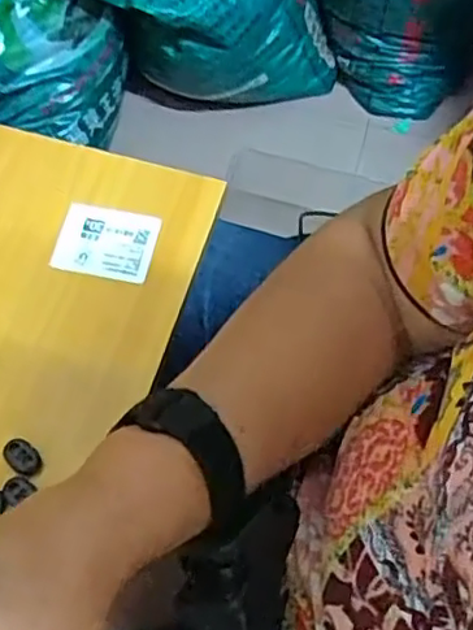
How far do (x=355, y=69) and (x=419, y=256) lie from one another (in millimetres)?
925

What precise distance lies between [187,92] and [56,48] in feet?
0.757

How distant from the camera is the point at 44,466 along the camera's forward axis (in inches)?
15.03

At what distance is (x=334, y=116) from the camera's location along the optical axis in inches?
46.98

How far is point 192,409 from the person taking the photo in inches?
12.21

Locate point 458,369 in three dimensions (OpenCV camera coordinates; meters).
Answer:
(0.080, 0.020, 0.273)

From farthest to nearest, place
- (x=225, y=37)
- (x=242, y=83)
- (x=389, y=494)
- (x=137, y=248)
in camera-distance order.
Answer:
(x=242, y=83), (x=225, y=37), (x=137, y=248), (x=389, y=494)

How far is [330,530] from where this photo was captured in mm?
328

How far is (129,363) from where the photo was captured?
1.346 ft

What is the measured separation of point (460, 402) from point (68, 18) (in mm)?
879

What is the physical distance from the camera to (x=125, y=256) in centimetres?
44.9

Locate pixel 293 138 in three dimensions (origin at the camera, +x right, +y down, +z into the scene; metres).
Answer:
(0.090, -0.286, 1.200)

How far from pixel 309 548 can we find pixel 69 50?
800mm

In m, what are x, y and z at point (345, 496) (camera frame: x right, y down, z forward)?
(0.047, 0.080, 0.329)

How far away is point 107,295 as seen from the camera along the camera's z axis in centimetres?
43.7

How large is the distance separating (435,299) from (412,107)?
94.2 cm

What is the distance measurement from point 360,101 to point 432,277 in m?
0.942

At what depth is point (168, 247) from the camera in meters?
0.452

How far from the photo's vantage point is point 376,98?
1.174 meters

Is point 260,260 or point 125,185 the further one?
point 260,260

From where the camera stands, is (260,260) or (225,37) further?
(225,37)

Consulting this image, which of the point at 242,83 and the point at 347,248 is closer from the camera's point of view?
the point at 347,248

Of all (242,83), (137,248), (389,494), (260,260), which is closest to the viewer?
(389,494)
